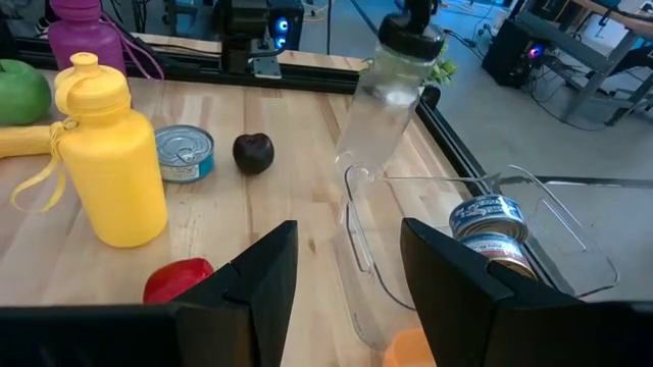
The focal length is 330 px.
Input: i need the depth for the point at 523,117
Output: 2.83 meters
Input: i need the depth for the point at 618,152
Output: 2.68 meters
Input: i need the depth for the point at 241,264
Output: 0.07 meters
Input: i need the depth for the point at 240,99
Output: 0.60 meters
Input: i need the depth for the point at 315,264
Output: 0.38 meters
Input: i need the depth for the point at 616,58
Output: 2.60 meters
